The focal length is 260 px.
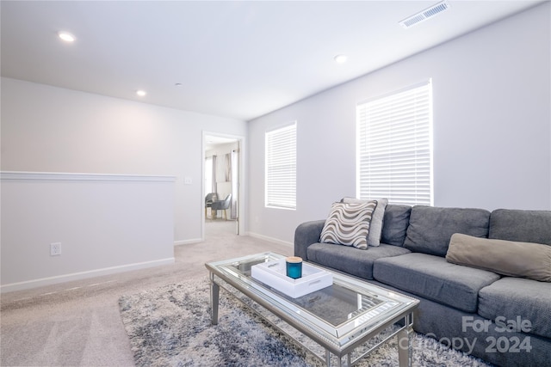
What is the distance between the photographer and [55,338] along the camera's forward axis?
1760mm

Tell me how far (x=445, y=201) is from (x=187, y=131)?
13.9 feet

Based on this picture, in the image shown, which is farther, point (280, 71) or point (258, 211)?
point (258, 211)

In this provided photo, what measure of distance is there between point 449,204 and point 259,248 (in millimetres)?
2755

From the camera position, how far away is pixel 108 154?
13.4ft

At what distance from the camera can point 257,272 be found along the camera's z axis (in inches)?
65.2

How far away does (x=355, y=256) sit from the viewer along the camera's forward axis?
85.5 inches

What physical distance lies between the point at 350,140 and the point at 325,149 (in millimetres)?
442

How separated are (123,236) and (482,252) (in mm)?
3582

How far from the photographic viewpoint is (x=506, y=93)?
2184 mm

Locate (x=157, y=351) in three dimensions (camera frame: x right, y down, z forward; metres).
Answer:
(-0.73, 1.04, 1.59)

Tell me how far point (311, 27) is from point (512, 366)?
2.72 metres

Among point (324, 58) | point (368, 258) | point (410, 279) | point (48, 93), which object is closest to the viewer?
point (410, 279)

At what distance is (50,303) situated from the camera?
2279 mm

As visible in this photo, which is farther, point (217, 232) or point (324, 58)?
point (217, 232)

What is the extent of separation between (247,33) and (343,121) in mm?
1720

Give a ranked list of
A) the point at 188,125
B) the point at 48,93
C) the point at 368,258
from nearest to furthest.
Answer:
the point at 368,258, the point at 48,93, the point at 188,125

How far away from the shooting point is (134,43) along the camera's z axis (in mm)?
2580

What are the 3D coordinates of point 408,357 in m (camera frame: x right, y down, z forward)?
(0.66, 0.86, 1.28)

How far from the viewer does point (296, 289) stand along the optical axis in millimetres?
1398

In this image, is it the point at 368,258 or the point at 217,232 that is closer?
the point at 368,258

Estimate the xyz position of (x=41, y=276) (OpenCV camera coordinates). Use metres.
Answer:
(-2.47, 0.98, 2.72)

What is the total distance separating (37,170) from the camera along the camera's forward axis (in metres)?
3.57
